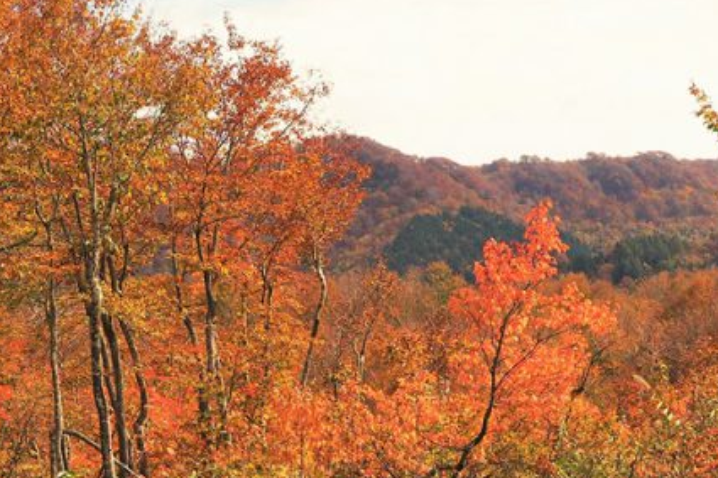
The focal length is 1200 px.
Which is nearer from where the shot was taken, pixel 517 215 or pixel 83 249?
pixel 83 249

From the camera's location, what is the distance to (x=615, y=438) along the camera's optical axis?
12344mm

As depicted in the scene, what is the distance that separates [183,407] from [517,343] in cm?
1273

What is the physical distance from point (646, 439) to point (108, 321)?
12.4 metres

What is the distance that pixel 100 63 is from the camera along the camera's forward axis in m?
18.5

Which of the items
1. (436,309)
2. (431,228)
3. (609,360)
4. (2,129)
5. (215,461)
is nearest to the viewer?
(215,461)

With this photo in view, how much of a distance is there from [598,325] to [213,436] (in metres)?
4.52

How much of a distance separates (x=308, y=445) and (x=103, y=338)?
1203 centimetres

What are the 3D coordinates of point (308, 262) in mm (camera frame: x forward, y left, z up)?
(29945, 1265, -603)

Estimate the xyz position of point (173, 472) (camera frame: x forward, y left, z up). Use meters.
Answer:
(11.00, 1.73, -2.17)

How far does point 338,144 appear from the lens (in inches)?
1129

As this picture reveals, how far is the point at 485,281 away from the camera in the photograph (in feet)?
43.8

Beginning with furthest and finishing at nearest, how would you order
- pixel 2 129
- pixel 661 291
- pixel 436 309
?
pixel 661 291, pixel 436 309, pixel 2 129

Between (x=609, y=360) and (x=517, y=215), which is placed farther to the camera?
(x=517, y=215)

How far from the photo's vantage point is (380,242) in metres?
64.1

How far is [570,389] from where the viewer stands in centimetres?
1328

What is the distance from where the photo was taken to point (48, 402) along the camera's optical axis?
25.9m

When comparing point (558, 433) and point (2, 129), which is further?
point (2, 129)

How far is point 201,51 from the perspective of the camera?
2115 cm

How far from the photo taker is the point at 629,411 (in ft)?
52.1

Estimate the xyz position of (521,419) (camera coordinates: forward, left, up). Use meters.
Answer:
(12.45, -1.69, -1.88)

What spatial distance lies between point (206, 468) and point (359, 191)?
1714cm

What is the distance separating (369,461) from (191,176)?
12.9 metres
